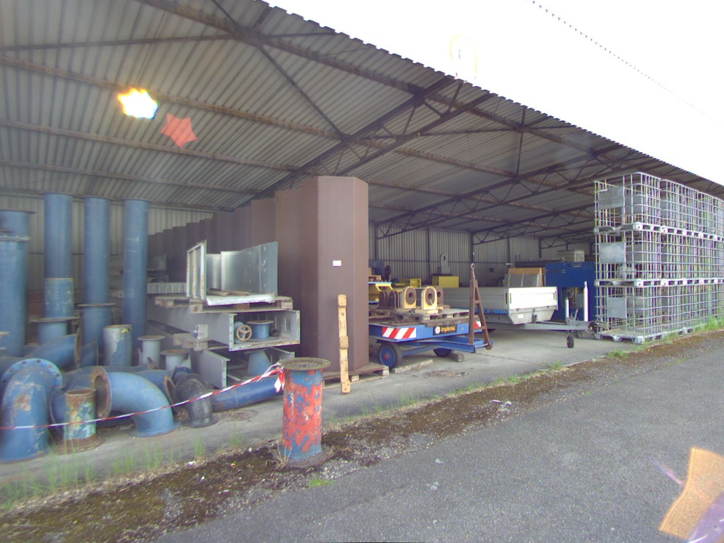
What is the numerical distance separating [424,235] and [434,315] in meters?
18.2

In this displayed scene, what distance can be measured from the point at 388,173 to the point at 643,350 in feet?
31.7

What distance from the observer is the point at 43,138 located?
11.1 m

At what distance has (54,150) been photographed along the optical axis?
38.5ft

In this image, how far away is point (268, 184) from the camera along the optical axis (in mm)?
15804

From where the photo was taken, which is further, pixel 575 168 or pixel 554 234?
pixel 554 234

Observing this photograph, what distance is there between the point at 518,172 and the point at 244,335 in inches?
526

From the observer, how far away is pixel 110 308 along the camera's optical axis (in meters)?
6.67

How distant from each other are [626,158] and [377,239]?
12.2m

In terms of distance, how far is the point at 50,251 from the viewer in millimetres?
6187

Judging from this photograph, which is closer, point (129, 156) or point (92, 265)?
point (92, 265)

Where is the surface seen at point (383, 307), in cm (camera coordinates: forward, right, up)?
(793, 39, -60)

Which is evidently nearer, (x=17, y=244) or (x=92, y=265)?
(x=17, y=244)

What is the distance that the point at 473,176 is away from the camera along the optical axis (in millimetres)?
16517

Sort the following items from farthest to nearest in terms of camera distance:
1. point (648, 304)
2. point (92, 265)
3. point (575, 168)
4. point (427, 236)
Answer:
point (427, 236), point (575, 168), point (648, 304), point (92, 265)

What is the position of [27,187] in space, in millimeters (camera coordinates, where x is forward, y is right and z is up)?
(14536, -10549, 2566)

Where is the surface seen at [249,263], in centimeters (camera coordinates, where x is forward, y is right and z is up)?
(634, -156, 12)

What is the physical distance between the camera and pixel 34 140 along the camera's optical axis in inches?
437

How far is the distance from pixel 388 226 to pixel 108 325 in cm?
1684

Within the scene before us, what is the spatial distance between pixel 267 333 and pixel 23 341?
10.7ft

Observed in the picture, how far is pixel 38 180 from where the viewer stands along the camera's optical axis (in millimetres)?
13839

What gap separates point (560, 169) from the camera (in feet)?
52.2

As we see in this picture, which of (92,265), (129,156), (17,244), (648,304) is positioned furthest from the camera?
(129,156)
